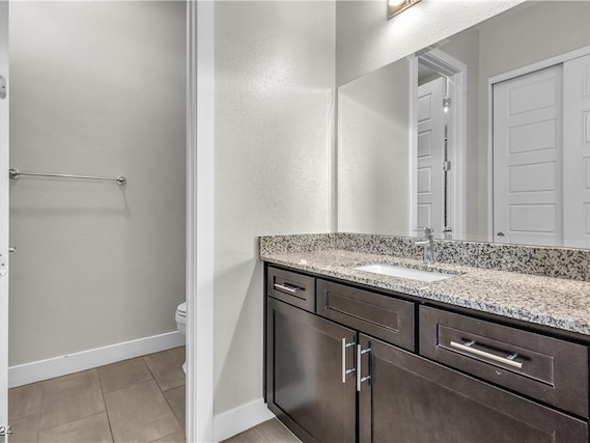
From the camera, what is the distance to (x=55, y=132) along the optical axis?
6.79 ft

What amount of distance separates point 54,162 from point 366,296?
83.2 inches

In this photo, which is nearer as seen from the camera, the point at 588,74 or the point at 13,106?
the point at 588,74

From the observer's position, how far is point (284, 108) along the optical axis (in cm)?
179

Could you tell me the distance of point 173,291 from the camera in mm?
2560

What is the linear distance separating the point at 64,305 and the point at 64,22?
1.83m

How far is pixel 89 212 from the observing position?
2.21 m

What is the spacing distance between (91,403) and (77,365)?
1.51 feet

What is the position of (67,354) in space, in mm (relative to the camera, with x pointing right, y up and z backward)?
(-1493, -872, -2123)

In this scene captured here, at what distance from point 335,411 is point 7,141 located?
1635 millimetres

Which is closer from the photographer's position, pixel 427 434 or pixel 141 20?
pixel 427 434

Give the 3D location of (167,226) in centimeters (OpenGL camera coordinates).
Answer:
(-99, -4, -253)

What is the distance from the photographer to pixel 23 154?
1.96 meters

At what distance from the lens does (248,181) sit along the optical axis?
1659 millimetres

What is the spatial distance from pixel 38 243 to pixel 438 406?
2311 millimetres

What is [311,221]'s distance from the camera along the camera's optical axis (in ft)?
6.28

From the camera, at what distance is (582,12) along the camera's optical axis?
3.80 ft

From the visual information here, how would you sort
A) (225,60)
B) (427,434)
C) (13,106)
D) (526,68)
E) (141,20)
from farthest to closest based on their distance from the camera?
(141,20), (13,106), (225,60), (526,68), (427,434)

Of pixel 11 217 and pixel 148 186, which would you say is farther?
pixel 148 186

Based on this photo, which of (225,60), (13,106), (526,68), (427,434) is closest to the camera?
(427,434)

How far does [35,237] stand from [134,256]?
1.97 feet

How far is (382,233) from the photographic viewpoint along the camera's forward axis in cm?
183

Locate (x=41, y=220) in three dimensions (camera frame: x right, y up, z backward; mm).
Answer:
(-1594, 7, -2030)
